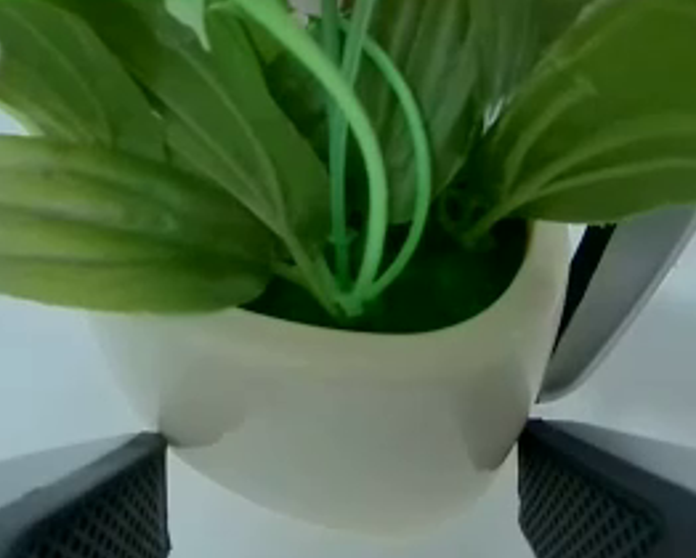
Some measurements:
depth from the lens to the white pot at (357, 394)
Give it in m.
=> Depth: 0.065m.
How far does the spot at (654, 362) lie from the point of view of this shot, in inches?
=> Looks like 6.1in.
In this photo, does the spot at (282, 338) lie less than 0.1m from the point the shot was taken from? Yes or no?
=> yes
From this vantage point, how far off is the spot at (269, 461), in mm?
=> I'd say 81mm.
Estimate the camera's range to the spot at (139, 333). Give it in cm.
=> It's roughly 7.3cm from the lens.
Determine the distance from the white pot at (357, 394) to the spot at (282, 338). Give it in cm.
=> The distance is about 1.5cm.
